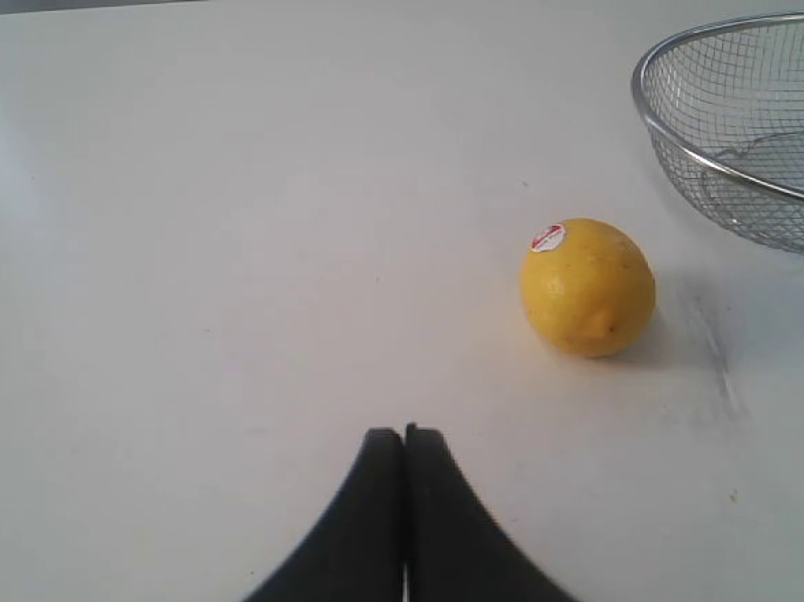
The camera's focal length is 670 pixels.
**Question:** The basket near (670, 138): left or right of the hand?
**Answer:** Right.

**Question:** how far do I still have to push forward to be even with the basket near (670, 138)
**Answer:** 219 mm.

